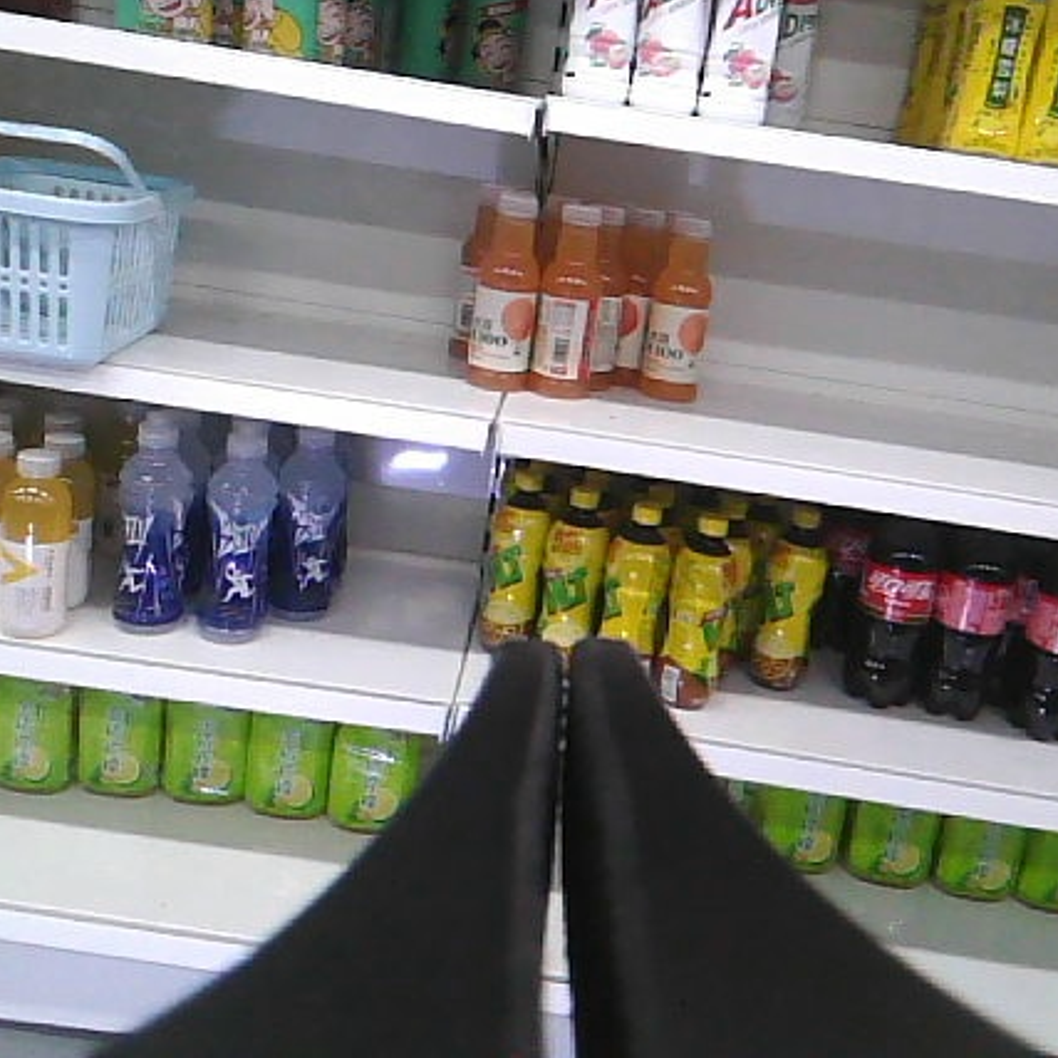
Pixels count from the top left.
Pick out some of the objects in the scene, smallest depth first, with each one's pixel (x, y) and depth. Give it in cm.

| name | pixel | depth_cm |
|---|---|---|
| orange juice bottle | [509, 271] | 121.8 |
| orange juice bottle | [571, 291] | 122.3 |
| blue bottle | [157, 486] | 123.2 |
| blue bottle | [244, 494] | 123.9 |
| orange juice bottle | [682, 293] | 128.9 |
| dark cola bottle | [900, 573] | 129.7 |
| blue bottle | [308, 556] | 133.1 |
| green can | [120, 734] | 138.6 |
| green can | [288, 759] | 139.3 |
| green can | [204, 744] | 139.8 |
| green can | [893, 846] | 141.5 |
| green can | [982, 861] | 141.7 |

